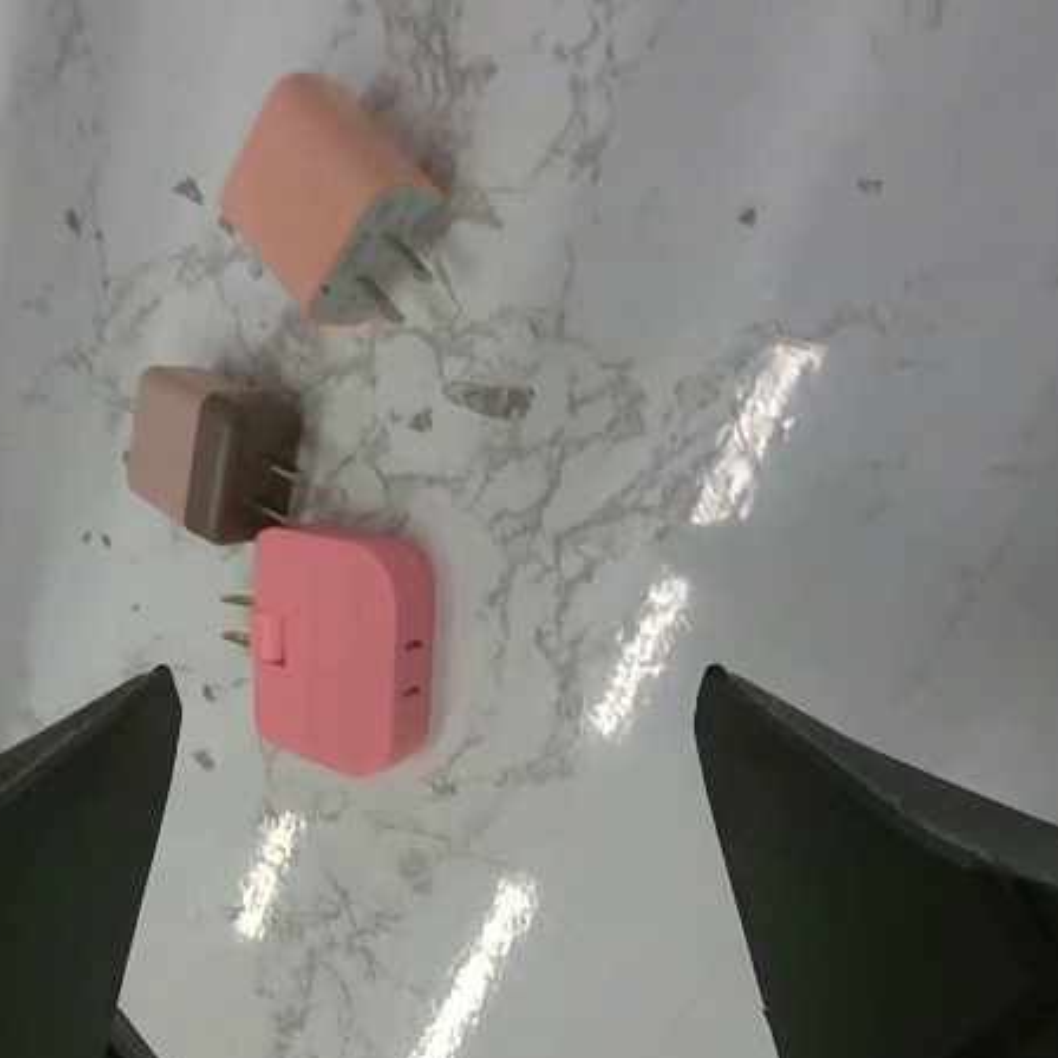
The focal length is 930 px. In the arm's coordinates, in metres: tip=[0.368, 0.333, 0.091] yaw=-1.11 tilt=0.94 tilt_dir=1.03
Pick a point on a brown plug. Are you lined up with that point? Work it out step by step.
Brown plug: at (211, 440)
Going straight down, the gripper lands at: (637, 623)
Offset right in the picture ≈ -0.111 m
Offset up in the picture ≈ 0.043 m
Picture right, in the arm's axes = (cos(yaw), sin(yaw)) = (cos(-1.11), sin(-1.11)) = (0.445, -0.896)
Picture up, in the arm's axes = (-sin(yaw), cos(yaw)) = (0.896, 0.445)
Move = offset right × picture right + offset up × picture up = -0.111 × (0.445, -0.896) + 0.043 × (0.896, 0.445) = (-0.011, 0.119) m
Goal = tip + move = (0.368, 0.333) + (-0.011, 0.119) = (0.357, 0.452) m
Length of the move = √((-0.011)² + 0.119²) = 0.120 m
Lined up (within 0.02 m)? 0.120 ≥ 0.02, so no
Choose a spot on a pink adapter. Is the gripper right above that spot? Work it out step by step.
Pink adapter: at (343, 605)
Going straight down, the gripper lands at: (637, 623)
Offset right in the picture ≈ -0.076 m
Offset up in the picture ≈ 0.000 m
Picture right, in the arm's axes = (cos(yaw), sin(yaw)) = (cos(-1.11), sin(-1.11)) = (0.445, -0.896)
Picture up, in the arm's axes = (-sin(yaw), cos(yaw)) = (0.896, 0.445)
Move = offset right × picture right + offset up × picture up = -0.076 × (0.445, -0.896) + 0.000 × (0.896, 0.445) = (-0.034, 0.068) m
Goal = tip + move = (0.368, 0.333) + (-0.034, 0.068) = (0.334, 0.401) m
Length of the move = √((-0.034)² + 0.068²) = 0.076 m
Lined up (within 0.02 m)? 0.076 ≥ 0.02, so no
